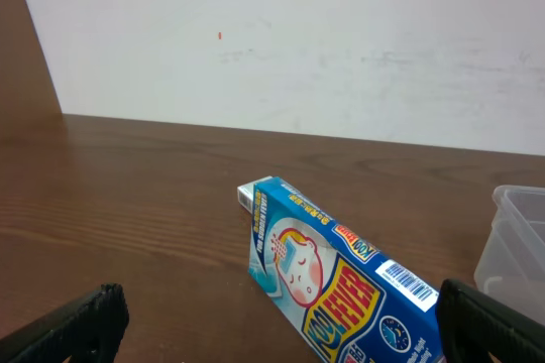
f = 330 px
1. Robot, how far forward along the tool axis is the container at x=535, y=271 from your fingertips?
The container at x=535, y=271 is 103 mm ahead.
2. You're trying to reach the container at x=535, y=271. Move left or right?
Easy: right.
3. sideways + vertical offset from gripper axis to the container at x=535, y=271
You'd move 181 mm to the right and 81 mm down.
